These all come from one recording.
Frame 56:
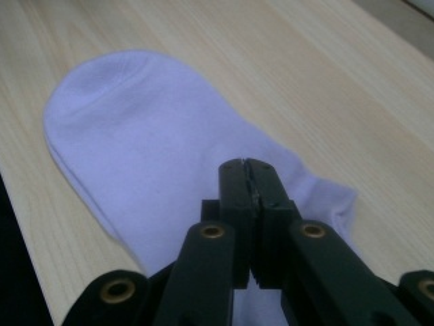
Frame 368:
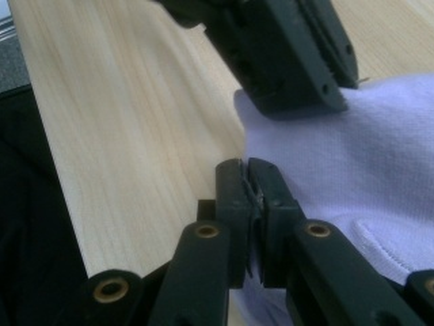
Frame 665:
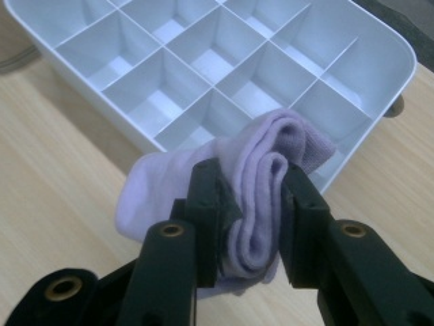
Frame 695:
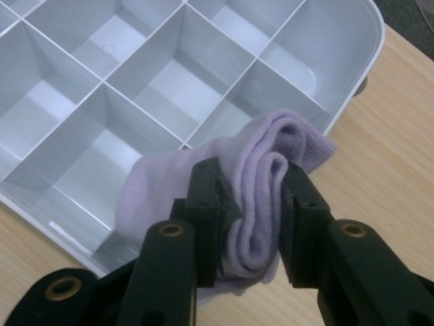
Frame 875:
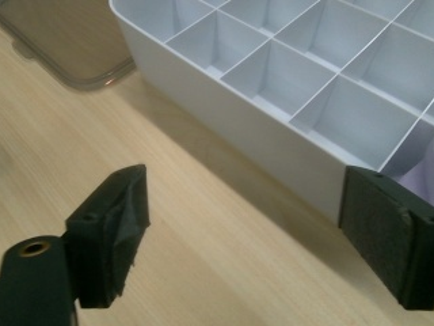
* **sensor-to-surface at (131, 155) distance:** 25 cm.
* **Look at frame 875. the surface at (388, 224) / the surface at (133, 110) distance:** 24 cm.
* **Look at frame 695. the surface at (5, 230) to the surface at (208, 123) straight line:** 16 cm.
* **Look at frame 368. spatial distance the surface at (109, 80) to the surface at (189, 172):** 6 cm.
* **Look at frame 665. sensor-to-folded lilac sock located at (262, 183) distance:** 9 cm.
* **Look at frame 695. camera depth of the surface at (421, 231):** 25 cm.
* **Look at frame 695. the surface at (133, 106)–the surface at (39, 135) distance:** 9 cm.
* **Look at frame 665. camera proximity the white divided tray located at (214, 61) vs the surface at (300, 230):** The surface at (300, 230).
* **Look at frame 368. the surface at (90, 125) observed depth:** 13 cm.
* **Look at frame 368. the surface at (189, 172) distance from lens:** 12 cm.
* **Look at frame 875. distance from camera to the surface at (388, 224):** 8 cm.
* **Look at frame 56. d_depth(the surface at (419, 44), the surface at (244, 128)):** 3 cm.
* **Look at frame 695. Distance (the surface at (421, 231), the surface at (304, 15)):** 21 cm.
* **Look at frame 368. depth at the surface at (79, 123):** 14 cm.
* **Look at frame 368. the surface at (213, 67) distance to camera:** 14 cm.
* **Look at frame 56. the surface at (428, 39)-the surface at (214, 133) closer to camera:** The surface at (214, 133).
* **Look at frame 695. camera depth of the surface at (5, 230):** 20 cm.
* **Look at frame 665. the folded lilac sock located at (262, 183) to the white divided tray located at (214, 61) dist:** 27 cm.
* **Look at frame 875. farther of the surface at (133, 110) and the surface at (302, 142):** The surface at (133, 110).
